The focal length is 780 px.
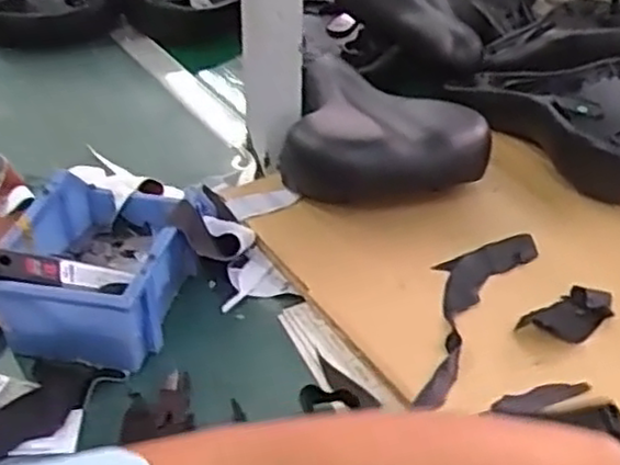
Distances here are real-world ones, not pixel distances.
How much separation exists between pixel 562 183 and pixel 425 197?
0.154 m

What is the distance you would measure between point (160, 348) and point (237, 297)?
79mm

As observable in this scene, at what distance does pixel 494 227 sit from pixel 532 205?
6.4 centimetres

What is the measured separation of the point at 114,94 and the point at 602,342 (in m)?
0.643

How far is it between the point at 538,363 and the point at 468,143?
8.21 inches

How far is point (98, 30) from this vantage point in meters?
1.024

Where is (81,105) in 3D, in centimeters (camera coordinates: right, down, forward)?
(-28.0, -15.5, 95.1)

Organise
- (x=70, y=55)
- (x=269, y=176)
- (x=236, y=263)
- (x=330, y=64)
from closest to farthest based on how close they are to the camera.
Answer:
(x=236, y=263) < (x=269, y=176) < (x=330, y=64) < (x=70, y=55)

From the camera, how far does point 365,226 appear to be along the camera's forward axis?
69.5 centimetres

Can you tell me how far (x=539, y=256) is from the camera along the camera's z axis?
662mm

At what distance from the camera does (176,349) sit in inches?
22.97

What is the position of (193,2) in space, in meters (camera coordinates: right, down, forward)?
(-0.154, -0.305, 1.031)

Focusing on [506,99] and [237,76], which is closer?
[506,99]

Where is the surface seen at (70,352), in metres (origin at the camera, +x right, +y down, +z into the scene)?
(-0.173, 0.087, 0.561)

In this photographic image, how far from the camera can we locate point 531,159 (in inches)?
30.59

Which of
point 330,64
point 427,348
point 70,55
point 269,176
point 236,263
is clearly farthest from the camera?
point 70,55

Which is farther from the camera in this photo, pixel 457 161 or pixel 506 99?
pixel 506 99

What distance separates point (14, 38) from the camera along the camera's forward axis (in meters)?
0.999

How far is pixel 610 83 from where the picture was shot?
0.808m

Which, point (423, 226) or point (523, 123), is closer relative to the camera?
point (423, 226)

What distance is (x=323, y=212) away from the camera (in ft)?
2.319

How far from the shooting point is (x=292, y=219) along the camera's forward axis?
2.300 ft

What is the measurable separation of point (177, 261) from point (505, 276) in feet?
0.878
